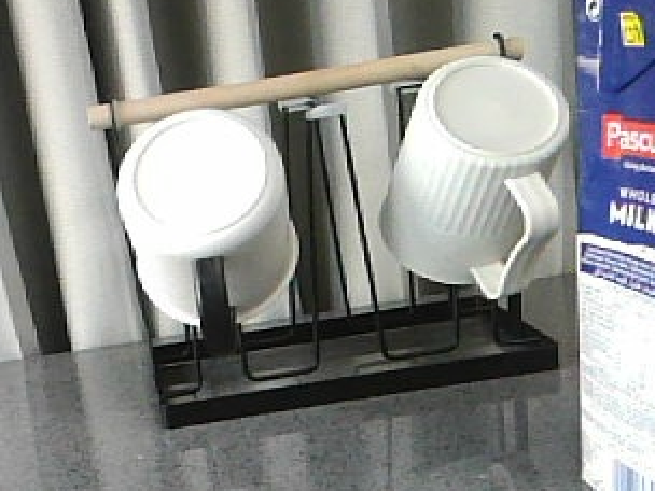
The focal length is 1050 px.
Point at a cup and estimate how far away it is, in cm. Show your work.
Position in the image: (470, 212)
Opposite edges: (449, 283), (517, 63)
Apparent size = √((517 − 449)² + (283 − 63)²) = 230 px
Physical size ≈ 11.7 cm
Depth = focal length × physical size ÷ apparent size = 1050 × 11.7 ÷ 230 = 53.4 cm
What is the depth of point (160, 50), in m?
0.704
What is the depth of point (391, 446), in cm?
51.3
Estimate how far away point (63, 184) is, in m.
0.730
